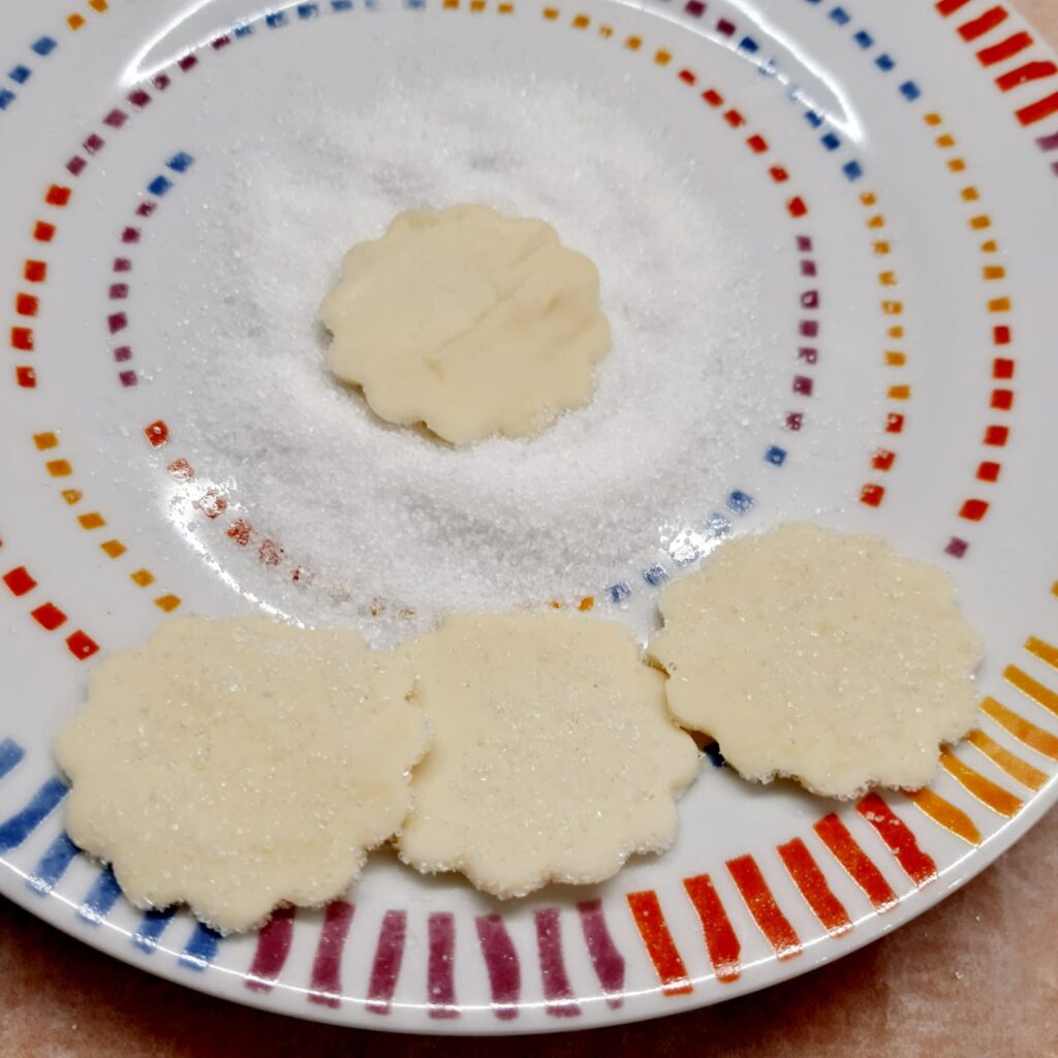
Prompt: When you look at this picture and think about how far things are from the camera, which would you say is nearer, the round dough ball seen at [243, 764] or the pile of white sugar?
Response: The round dough ball.

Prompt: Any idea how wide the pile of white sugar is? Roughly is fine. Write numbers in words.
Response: One hundred six millimetres.

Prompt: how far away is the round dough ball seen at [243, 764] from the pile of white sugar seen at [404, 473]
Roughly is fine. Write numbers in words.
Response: Seventy-five millimetres.

